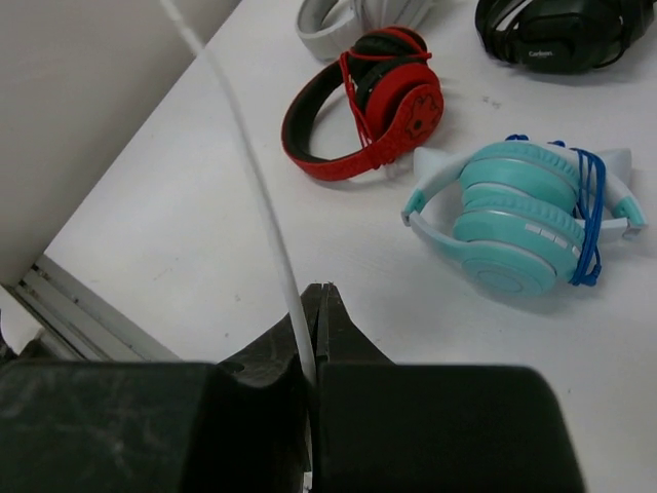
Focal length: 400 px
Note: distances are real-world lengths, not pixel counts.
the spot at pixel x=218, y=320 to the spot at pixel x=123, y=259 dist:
201 mm
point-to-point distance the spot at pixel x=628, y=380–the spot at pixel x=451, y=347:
118 mm
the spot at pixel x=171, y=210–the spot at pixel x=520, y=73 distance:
454 mm
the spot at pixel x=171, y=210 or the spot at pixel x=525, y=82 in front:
the spot at pixel x=525, y=82
